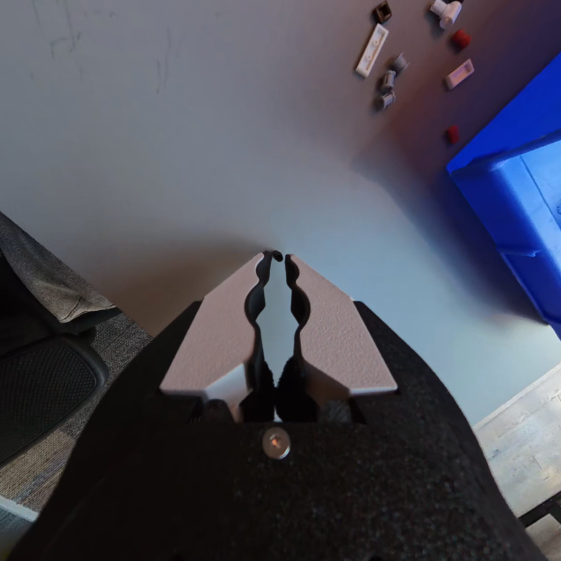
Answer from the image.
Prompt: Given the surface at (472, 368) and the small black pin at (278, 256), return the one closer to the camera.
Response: small black pin at (278, 256)

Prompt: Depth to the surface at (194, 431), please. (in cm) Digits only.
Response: 5.2

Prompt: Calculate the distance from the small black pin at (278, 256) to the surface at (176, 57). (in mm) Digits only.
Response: 122

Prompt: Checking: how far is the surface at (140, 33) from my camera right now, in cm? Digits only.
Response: 12.2

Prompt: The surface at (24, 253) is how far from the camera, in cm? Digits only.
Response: 25.2

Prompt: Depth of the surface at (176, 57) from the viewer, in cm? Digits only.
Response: 12.7

